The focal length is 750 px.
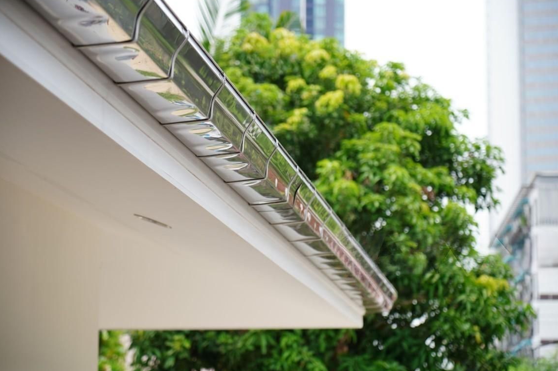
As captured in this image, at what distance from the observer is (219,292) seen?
4011 mm

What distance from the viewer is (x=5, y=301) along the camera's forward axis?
2.39 m

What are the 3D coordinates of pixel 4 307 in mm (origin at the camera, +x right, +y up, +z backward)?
(-875, -390, -2392)

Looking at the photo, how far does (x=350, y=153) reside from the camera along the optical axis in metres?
7.71

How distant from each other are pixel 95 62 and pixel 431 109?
699 cm

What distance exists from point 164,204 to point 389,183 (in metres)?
5.04

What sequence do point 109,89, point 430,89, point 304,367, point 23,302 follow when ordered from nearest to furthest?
point 109,89, point 23,302, point 304,367, point 430,89

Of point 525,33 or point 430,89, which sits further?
point 525,33

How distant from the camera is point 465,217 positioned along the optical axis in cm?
739

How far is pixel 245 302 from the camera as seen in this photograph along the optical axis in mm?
4256

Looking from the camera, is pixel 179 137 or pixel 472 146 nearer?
pixel 179 137

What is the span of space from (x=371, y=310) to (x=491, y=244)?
466 centimetres

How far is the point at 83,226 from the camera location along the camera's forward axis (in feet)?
9.41

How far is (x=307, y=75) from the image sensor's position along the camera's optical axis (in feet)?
28.8

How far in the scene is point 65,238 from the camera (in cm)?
272

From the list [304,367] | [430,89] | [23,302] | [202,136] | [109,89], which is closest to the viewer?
[109,89]

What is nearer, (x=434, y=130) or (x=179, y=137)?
(x=179, y=137)

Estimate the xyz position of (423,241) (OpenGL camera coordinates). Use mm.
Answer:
(1379, -540, -7166)

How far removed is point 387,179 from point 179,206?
5.07m

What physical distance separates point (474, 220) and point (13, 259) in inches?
225

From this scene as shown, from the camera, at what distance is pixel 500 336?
7.48 meters

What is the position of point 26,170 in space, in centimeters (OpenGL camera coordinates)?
(-70, 4, -208)

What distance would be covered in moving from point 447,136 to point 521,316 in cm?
206
